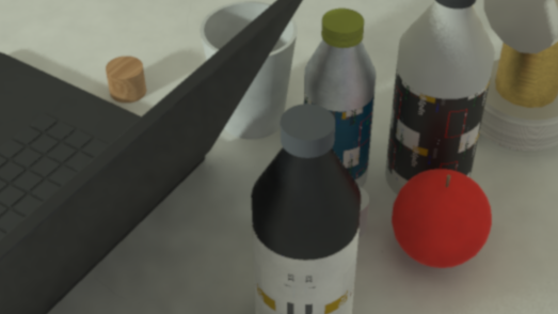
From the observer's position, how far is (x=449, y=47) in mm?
619

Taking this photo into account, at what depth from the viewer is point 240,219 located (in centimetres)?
70.7

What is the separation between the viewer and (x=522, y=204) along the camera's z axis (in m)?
0.72

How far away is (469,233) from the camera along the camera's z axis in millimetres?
628

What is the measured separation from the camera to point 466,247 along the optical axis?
0.63 metres

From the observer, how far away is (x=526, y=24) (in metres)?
0.68

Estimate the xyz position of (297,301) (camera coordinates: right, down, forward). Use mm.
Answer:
(11, 89, 555)

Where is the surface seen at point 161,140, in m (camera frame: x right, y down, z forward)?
(-0.068, -0.010, 0.536)

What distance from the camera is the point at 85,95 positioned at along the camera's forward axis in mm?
796

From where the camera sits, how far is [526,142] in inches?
29.48

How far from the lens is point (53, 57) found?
85.4cm
